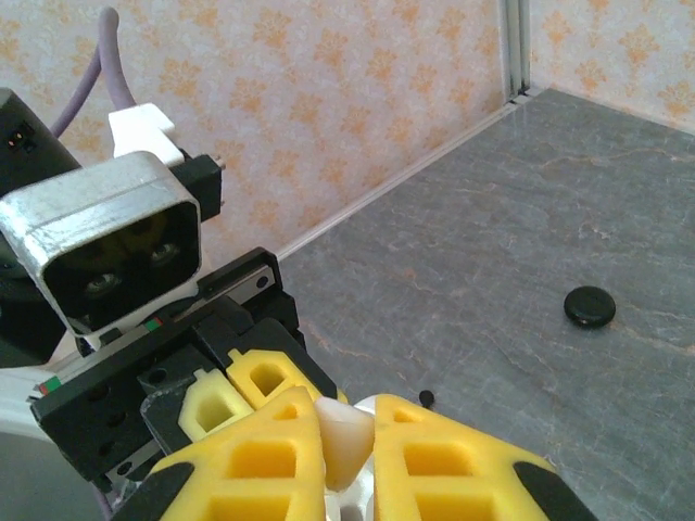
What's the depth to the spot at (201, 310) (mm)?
About 158 mm
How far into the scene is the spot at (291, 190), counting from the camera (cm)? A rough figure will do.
About 73 cm
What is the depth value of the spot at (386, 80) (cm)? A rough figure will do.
About 70 cm
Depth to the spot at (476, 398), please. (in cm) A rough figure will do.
About 44 cm
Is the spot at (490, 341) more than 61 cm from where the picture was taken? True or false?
False
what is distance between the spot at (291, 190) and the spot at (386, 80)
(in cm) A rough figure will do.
About 24 cm
